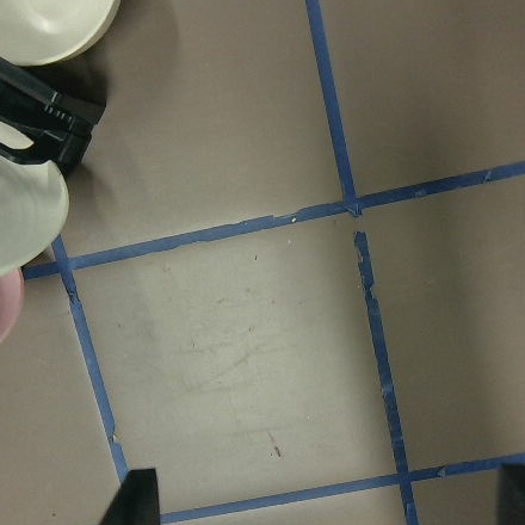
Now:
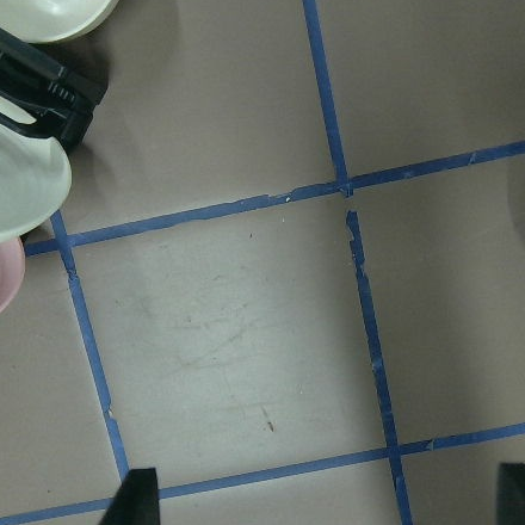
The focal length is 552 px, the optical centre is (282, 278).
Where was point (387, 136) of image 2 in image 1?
[397, 154]
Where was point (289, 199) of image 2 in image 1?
[295, 220]
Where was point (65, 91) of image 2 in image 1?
[61, 113]
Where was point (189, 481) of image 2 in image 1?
[195, 506]
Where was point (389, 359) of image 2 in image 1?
[400, 384]
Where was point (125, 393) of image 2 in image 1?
[129, 417]
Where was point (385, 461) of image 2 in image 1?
[396, 487]
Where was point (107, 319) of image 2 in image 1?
[110, 342]
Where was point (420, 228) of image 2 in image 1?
[432, 249]
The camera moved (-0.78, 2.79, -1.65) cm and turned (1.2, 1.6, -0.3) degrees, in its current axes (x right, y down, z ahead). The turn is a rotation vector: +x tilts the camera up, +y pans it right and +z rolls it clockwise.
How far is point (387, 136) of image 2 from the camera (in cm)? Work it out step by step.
Match in image 1: (397, 154)
Lens distortion: small
Without the rotation = (397, 154) rotated by (-1.2, -1.6, 0.3) degrees = (381, 167)
Disparity in y = 167 - 136 = 31 px
Pixels from centre = 167 - 278 = -111 px
Depth = (focal length * move down - pixels from centre * move ahead) / disparity = (552 * 2.79 - (-111) * (-1.65)) / 31 = (1540.08 - 183.15) / 31 = 1356.93 / 31 = 43.8 cm
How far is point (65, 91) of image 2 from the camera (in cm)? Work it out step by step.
Match in image 1: (61, 113)
Lens distortion: small
Without the rotation = (61, 113) rotated by (-1.2, -1.6, 0.3) degrees = (45, 122)
Disparity in y = 122 - 91 = 31 px
Pixels from centre = 122 - 278 = -156 px
Depth = (focal length * move down - pixels from centre * move ahead) / disparity = (552 * 2.79 - (-156) * (-1.65)) / 31 = (1540.08 - 257.4) / 31 = 1282.68 / 31 = 41.4 cm
